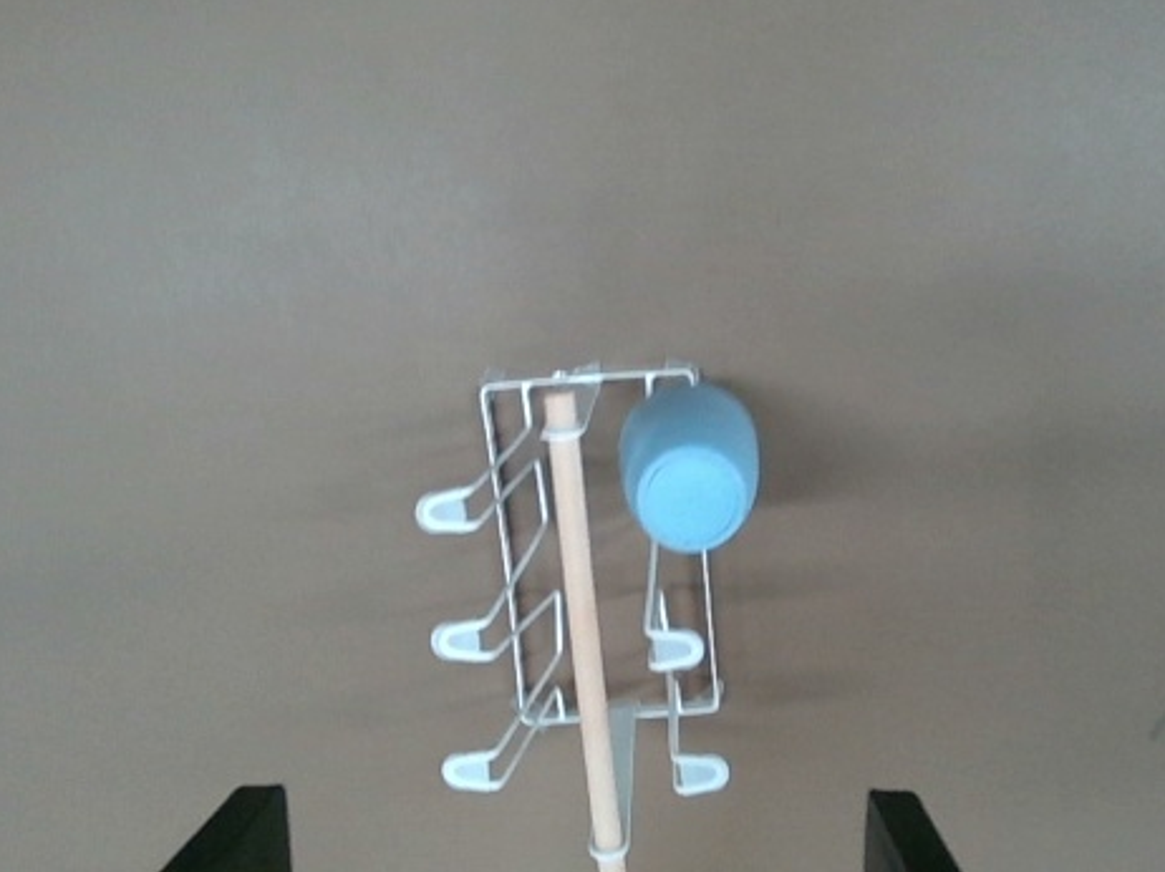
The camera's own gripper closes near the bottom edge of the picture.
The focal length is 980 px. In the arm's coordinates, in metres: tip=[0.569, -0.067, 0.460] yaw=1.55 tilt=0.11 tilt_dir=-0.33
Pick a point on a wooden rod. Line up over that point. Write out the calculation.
Wooden rod: pixel (566, 432)
Spot straight below the gripper: (637, 490)
Offset right in the image ≈ -0.031 m
Offset up in the image ≈ 0.031 m
Image right, in the arm's axes = (cos(yaw), sin(yaw)) = (cos(1.55), sin(1.55)) = (0.021, 1.000)
Image up, in the arm's axes = (-sin(yaw), cos(yaw)) = (-1.000, 0.021)
Move = offset right · image right + offset up · image up = -0.031 · (0.021, 1.000) + 0.031 · (-1.000, 0.021) = (-0.032, -0.030) m
New position = tip + move = (0.569, -0.067) + (-0.032, -0.030) = (0.537, -0.097) m
Distance to move = √((-0.032)² + (-0.030)²) = 0.044 m
Lined up before moving (within 0.02 m)? 0.044 ≥ 0.02, so no
